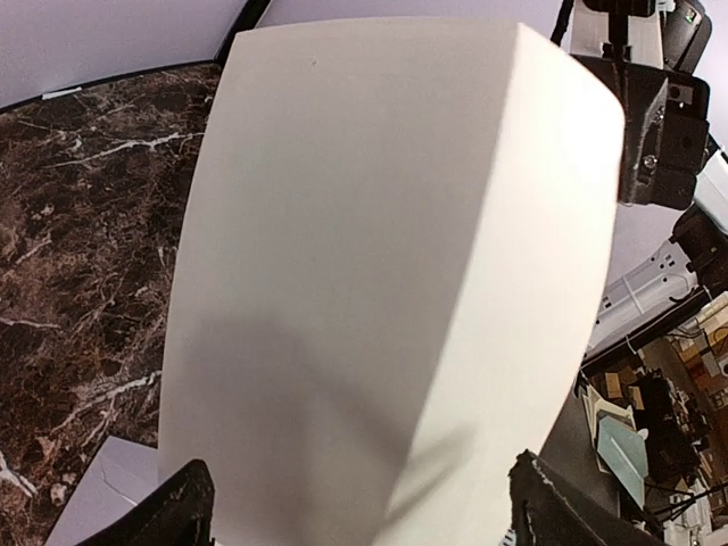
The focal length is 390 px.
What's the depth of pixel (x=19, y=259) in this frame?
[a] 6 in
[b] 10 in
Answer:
[b]
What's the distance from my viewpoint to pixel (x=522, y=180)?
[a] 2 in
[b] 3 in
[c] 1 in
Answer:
[b]
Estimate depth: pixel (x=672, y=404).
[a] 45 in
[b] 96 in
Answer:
[b]
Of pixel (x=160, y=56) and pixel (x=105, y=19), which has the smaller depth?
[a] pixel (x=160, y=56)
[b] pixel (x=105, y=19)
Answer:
[b]
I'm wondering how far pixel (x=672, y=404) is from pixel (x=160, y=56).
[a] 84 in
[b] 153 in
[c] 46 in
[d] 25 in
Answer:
[b]
